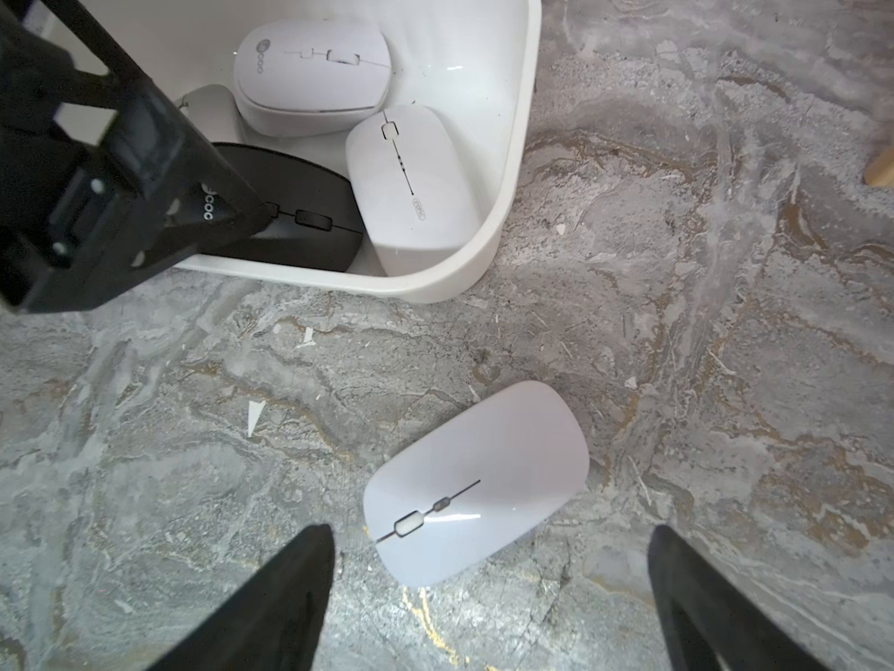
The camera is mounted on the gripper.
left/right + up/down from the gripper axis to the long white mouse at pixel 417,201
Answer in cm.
left by 3.9 cm / up by 5.8 cm
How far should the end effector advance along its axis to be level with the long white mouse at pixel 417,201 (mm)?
~133 mm
